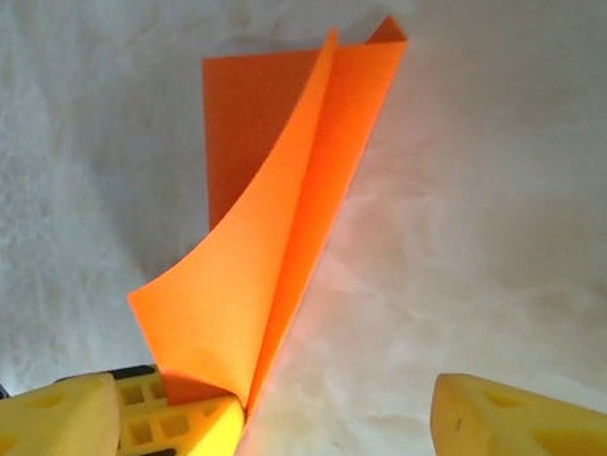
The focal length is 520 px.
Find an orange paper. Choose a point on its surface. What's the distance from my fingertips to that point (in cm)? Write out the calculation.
Where the fingertips would meet: at (276, 400), depth ≈ 9.3 cm
Orange paper: at (217, 344), depth ≈ 17.2 cm
Ahead = object depth − fingertip depth = 17.2 − 9.3 = 7.9 cm
Right of the fingertips ≈ -1.9 cm
Down from the fingertips ≈ 1.1 cm
Straight-line distance = √(ahead² + right² + down²) = √(7.9² + (-1.9)² + 1.1²) = 8.2 cm
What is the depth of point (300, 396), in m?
0.18
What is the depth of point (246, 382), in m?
0.20
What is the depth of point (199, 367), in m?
0.18
